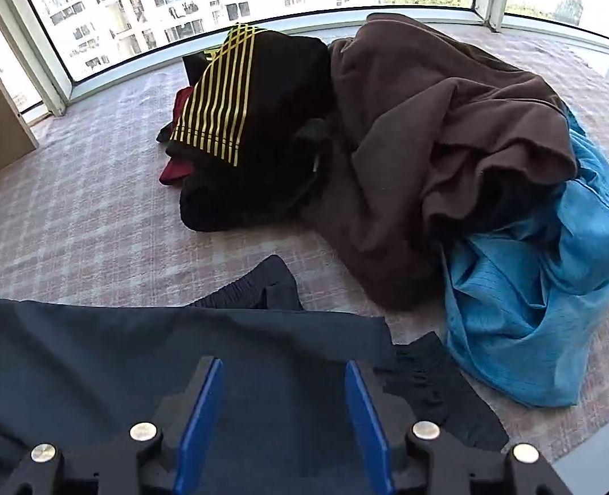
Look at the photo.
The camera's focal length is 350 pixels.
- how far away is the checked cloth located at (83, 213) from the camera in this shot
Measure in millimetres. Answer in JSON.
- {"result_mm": 335}
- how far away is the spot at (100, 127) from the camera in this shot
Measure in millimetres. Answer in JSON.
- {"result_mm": 421}
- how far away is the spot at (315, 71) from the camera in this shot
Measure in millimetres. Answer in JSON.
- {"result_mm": 291}
